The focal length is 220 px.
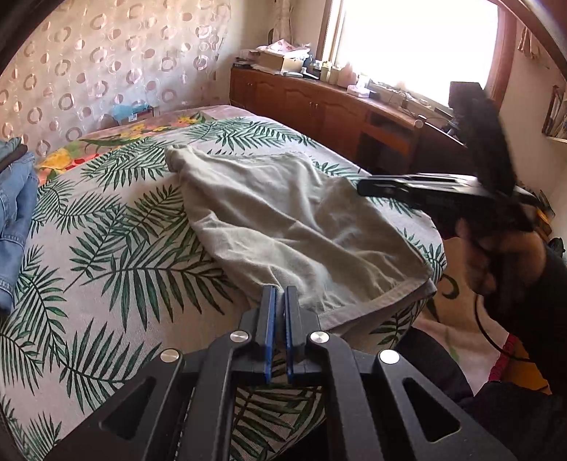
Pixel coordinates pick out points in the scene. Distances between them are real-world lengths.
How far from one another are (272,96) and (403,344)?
6.202 feet

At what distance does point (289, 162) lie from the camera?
29.1 cm

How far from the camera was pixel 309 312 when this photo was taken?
0.317ft

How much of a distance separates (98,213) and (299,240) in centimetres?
24.2

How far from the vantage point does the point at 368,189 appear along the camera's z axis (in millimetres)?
203

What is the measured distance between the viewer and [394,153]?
1401 mm

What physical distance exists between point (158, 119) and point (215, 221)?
1353mm

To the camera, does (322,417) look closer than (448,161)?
Yes

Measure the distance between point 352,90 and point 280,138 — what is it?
3.876 ft

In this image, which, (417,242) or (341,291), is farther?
(417,242)

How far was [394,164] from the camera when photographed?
1455mm

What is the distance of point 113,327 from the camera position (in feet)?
0.421

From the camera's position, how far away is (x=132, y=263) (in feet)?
0.569

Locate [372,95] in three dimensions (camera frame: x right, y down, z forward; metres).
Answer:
(0.638, -0.966, 1.309)

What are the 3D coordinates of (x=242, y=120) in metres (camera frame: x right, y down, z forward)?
(-0.091, -0.247, 0.456)

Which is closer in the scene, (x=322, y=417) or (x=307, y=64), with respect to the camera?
(x=322, y=417)

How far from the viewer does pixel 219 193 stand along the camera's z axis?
204 millimetres
